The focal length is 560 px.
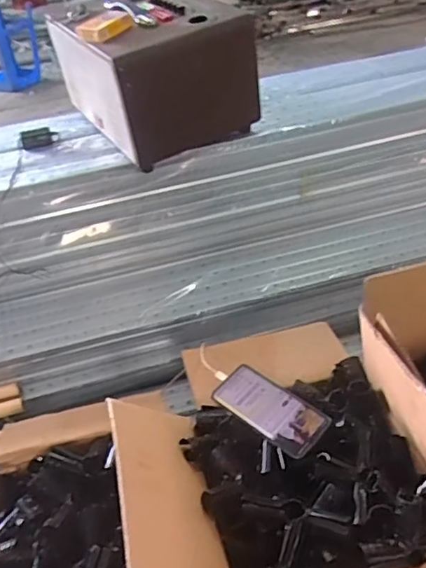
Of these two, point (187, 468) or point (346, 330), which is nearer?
point (187, 468)

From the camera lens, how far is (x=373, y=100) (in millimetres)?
1197

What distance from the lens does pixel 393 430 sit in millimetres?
806

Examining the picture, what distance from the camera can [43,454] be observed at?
810mm

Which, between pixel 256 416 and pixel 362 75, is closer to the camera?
pixel 256 416

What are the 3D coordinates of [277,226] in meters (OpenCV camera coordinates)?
(0.140, -0.125, 1.227)

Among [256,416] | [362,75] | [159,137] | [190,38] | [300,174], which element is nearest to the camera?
[256,416]

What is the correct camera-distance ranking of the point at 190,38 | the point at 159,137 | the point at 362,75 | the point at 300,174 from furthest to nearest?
1. the point at 362,75
2. the point at 300,174
3. the point at 159,137
4. the point at 190,38

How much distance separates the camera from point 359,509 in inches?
26.47

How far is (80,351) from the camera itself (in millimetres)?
1081

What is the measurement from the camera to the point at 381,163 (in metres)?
1.228

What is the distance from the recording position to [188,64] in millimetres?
981

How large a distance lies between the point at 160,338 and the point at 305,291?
12.20 inches

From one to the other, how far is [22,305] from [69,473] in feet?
1.462

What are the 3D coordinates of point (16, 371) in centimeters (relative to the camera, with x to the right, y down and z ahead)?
(-37.7, 16.8, 106.6)

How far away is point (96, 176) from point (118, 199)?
65 mm

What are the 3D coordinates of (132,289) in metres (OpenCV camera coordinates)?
(-0.166, 0.012, 1.158)

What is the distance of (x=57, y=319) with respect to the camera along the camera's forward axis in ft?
3.648

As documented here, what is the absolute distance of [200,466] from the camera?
29.66 inches

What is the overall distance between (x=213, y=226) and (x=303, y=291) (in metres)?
0.232

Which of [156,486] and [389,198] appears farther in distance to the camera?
[389,198]

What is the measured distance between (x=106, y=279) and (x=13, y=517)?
54.9cm

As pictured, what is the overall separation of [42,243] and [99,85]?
12.57 inches
